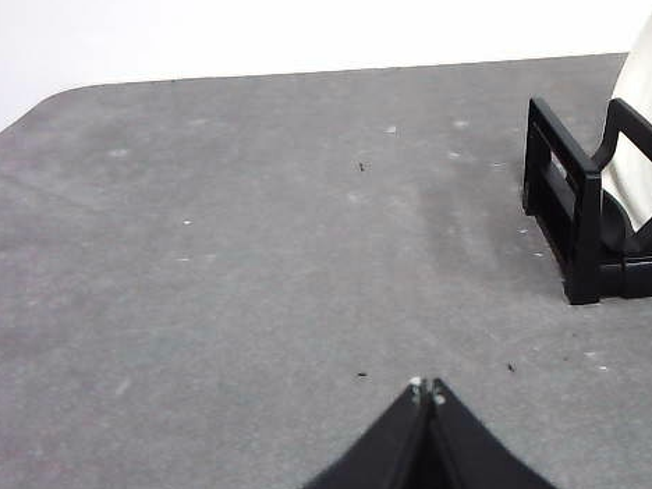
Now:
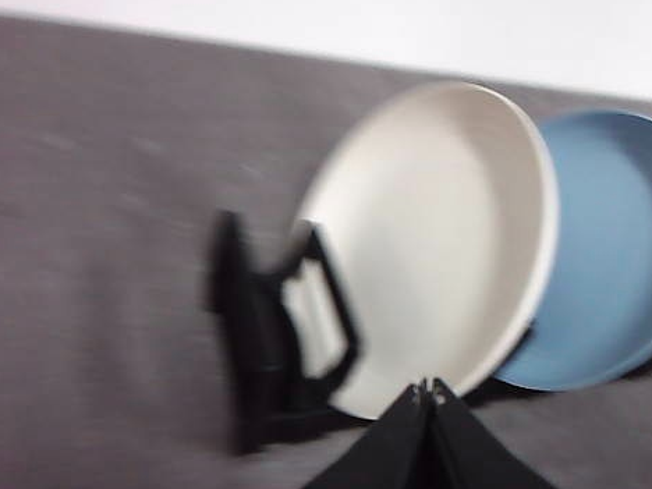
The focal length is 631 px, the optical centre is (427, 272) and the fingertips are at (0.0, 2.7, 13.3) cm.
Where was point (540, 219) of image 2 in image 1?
out of view
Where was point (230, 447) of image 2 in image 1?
[564, 299]
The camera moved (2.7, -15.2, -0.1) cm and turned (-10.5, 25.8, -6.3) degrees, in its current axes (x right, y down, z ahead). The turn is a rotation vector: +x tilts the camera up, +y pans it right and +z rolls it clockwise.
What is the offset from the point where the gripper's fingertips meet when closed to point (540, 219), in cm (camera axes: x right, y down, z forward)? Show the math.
Match in image 1: out of view, so can't triangulate
Estimated depth ≈ 32.0 cm
Right of the camera = (x - centre x) · depth / focal length = (540 - 427) · 32.0 / 631 = 5.7 cm
Down from the camera = (y - centre y) · depth / focal length = (219 - 272) · 32.0 / 631 = -2.7 cm
From the fingertips = (right, down, depth) - fingertips = (5.7, -2.7, 32.0) - (0.0, 2.7, 13.3) = (5.7, -5.4, 18.7) cm
Would closing now pinch that exact spot? no
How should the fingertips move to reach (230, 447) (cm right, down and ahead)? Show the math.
Match in image 1: (564, 299)
Lens distortion: small
Corrected for the turn = (564, 299) rotated by (10.5, -25.8, 6.3) degrees = (277, 180)
Parallax in y = 180 - 447 = -267 px
Pixels from centre = 180 - 272 = -92 px
Depth = (focal length · move down - pixels from centre · move ahead) / parallax = (631 · (-15.2) - (-92) · (-0.1)) / (-267) = (-9591.2 - 9.2) / (-267) = -9600.4 / (-267) = 36.0 cm
Right of the camera = (x - centre x) · depth / focal length = (230 - 427) · 36.0 / 631 = -11.2 cm
Down from the camera = (y - centre y) · depth / focal length = (447 - 272) · 36.0 / 631 = 10.0 cm
From the fingertips = (right, down, depth) - fingertips = (-11.2, 10.0, 36.0) - (0.0, 2.7, 13.3) = (-11.2, 7.3, 22.7) cm
Would closing now pinch that exact spot? no
